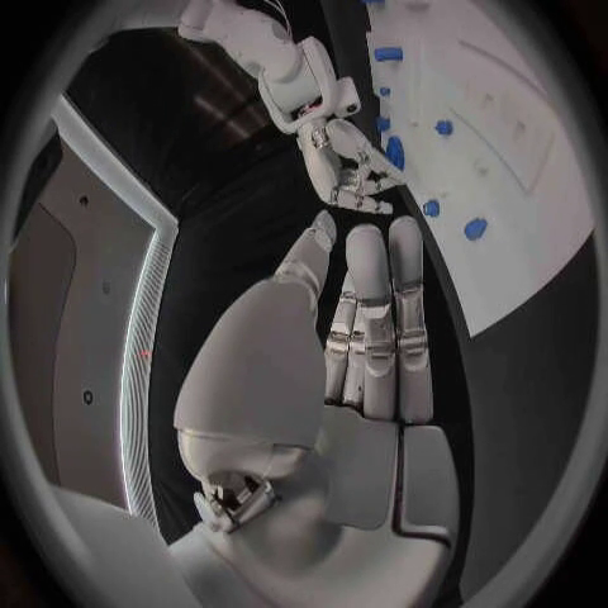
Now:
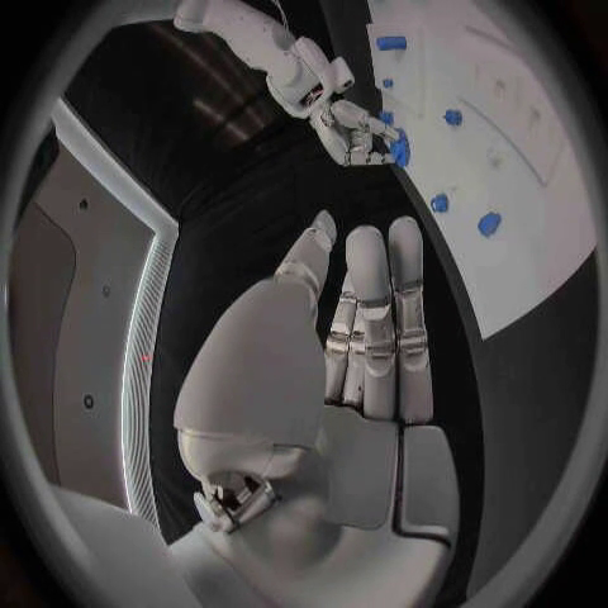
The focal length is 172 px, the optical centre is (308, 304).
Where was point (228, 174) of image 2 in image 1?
[228, 172]
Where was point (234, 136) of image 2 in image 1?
[235, 134]
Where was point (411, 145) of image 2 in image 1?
[405, 151]
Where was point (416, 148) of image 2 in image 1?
[410, 155]
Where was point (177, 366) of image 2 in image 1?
[177, 363]
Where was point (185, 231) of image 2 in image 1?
[185, 228]
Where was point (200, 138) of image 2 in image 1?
[201, 137]
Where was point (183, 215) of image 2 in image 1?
[182, 213]
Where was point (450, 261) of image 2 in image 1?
[441, 263]
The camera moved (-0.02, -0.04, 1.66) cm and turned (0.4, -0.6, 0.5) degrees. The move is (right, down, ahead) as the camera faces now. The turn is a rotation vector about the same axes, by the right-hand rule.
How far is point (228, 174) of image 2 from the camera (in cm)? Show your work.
In image 1: (228, 172)
Lens distortion: too large to triangulate
Estimated depth ~ 118.8 cm
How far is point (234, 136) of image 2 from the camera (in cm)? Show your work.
In image 1: (235, 134)
Lens distortion: too large to triangulate
Estimated depth ~ 96.5 cm
